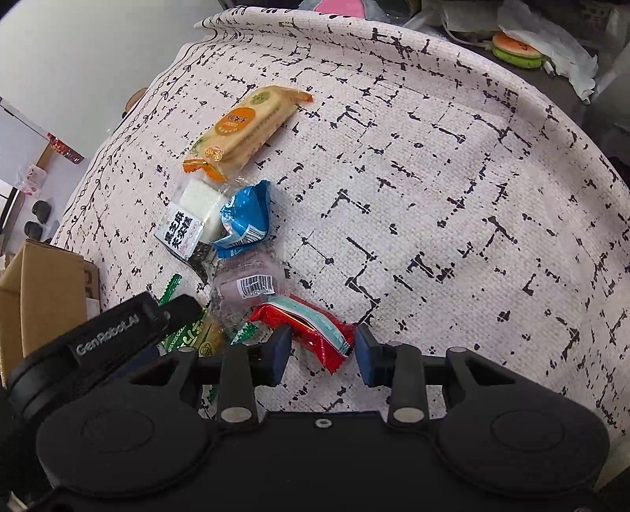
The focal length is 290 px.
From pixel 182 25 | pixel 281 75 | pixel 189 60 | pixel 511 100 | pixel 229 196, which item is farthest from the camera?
pixel 182 25

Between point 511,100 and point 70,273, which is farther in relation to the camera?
point 70,273

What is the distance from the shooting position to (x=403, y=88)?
0.633 feet

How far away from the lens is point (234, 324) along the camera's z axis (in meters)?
0.178

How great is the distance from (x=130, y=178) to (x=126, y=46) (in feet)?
3.625

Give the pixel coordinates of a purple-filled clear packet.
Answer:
(247,284)

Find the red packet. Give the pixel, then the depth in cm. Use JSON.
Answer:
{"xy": [310, 329], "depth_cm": 14.0}

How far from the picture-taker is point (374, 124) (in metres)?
0.198

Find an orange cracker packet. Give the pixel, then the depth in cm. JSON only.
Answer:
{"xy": [244, 128], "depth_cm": 18.5}

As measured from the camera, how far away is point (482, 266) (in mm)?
154

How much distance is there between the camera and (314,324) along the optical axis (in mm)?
139

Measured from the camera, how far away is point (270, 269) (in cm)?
17.9

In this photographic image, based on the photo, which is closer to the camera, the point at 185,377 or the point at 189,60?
the point at 185,377

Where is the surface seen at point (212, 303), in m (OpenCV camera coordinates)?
(-0.074, 0.029, 0.184)

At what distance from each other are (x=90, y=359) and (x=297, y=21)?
279 millimetres

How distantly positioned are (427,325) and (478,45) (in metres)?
0.308

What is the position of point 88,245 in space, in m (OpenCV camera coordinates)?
(-0.286, -0.016, 0.272)

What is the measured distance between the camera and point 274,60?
242mm

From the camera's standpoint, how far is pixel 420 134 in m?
0.181

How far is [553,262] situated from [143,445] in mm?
194
